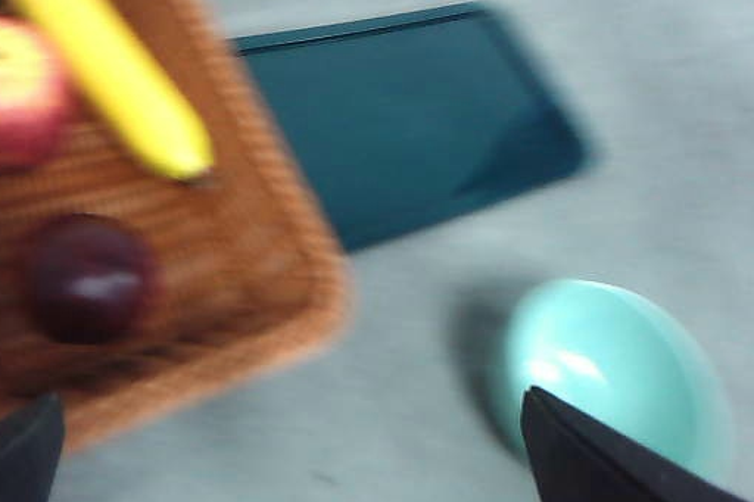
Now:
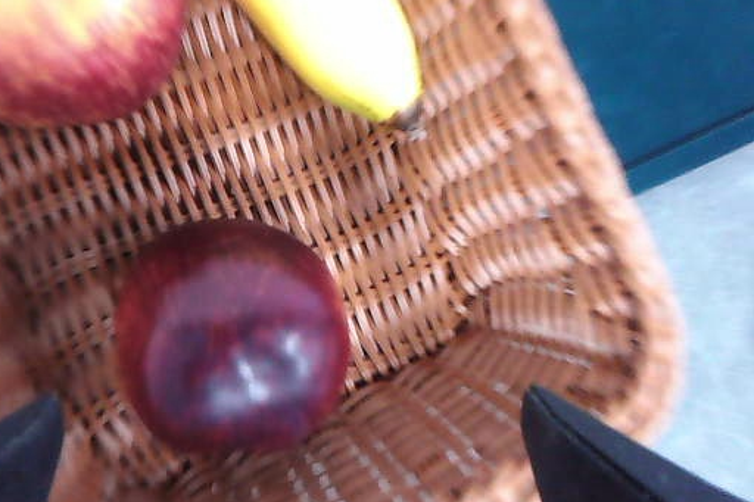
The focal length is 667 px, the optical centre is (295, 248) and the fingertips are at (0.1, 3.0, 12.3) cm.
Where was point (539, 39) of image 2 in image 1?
[255, 136]
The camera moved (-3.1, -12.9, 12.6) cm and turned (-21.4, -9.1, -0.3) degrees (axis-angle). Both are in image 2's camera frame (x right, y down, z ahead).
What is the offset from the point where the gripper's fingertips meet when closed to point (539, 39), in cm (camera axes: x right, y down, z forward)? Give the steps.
In image 1: (255, 136)
Lens distortion: small
Corrected for the turn = (255, 136) rotated by (21.4, 9.1, 0.3) degrees = (366, -153)
Disparity in y = -153 - 39 = -192 px
Pixels from centre = -153 - 248 = -401 px
Depth = (focal length · move down - pixels from centre · move ahead) / disparity = (667 · (-12.9) - (-401) · 12.6) / (-192) = (-8604.3 - (-5052.6)) / (-192) = -3551.7 / (-192) = 18.5 cm
Right of the camera = (x - centre x) · depth / focal length = (539 - 295) · 18.5 / 667 = 6.8 cm
Down from the camera = (y - centre y) · depth / focal length = (39 - 248) · 18.5 / 667 = -5.8 cm
From the fingertips = (right, down, depth) - fingertips = (6.8, -5.8, 18.5) - (0.1, 3.0, 12.3) = (6.7, -8.8, 6.2) cm
Would the fingertips close on that exact spot? no
